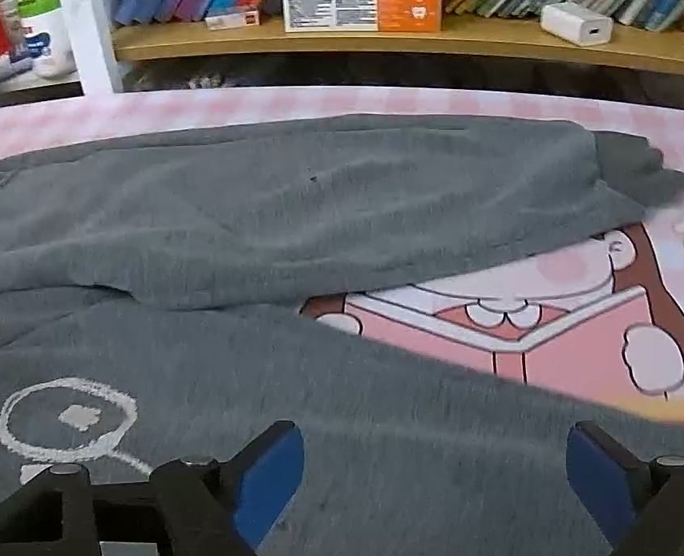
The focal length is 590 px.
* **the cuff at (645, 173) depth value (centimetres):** 36.9
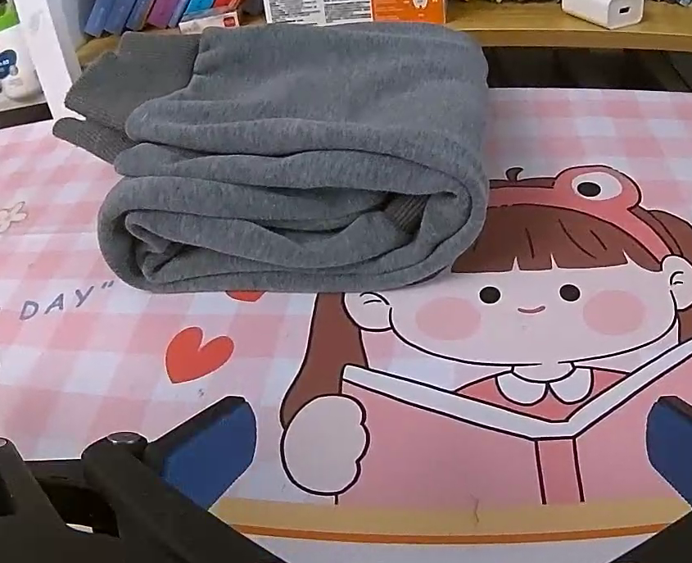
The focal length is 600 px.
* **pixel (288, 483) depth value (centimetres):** 22.3
